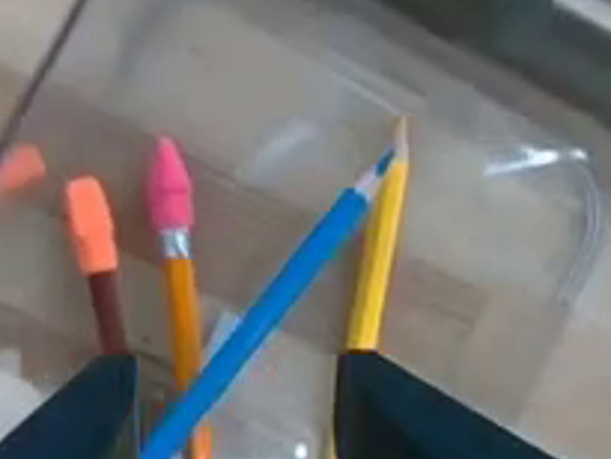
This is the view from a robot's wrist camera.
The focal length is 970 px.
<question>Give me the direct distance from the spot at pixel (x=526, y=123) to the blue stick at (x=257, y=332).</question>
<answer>Approx. 10.1 cm.</answer>
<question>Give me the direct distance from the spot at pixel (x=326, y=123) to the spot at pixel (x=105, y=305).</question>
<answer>Approx. 8.1 cm.</answer>
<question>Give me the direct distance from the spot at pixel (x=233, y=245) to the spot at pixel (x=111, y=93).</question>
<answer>Approx. 5.5 cm.</answer>
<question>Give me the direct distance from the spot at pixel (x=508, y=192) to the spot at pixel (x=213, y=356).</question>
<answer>Approx. 9.9 cm.</answer>
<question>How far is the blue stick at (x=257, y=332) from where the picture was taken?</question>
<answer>Approx. 26.8 cm.</answer>
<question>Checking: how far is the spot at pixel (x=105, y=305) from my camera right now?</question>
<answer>Approx. 25.9 cm.</answer>
